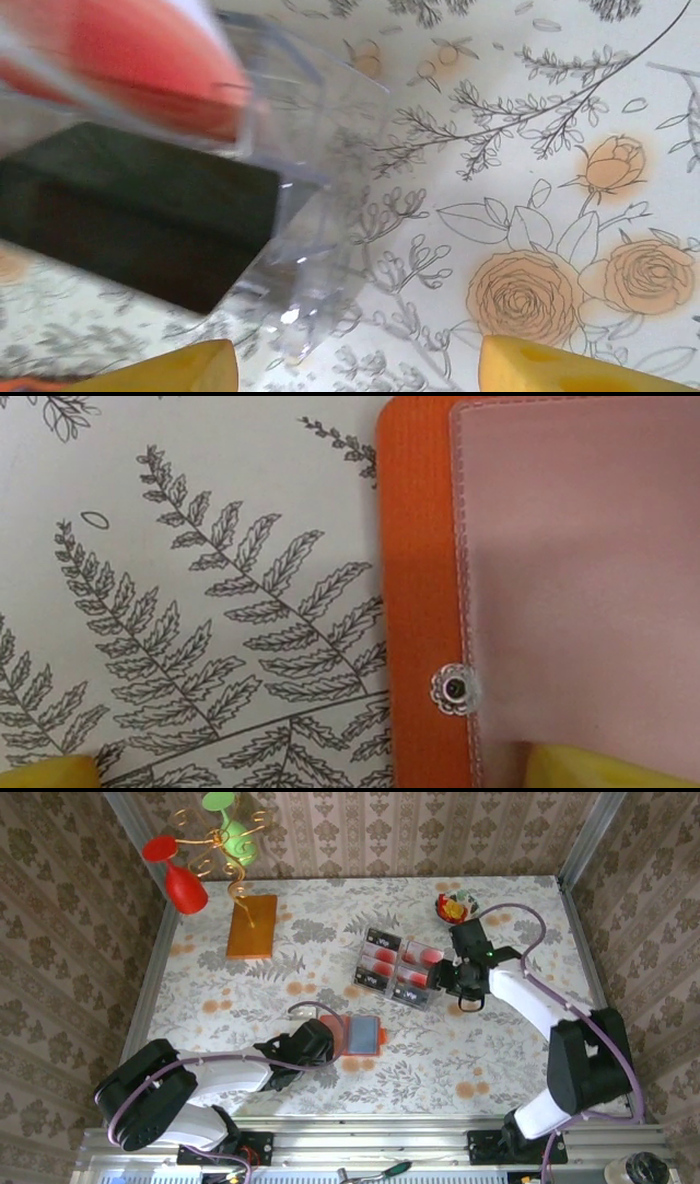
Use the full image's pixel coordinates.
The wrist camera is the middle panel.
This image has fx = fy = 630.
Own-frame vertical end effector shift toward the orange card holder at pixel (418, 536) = Up
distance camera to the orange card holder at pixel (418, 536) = 10.4 cm
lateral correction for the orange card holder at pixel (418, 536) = Right
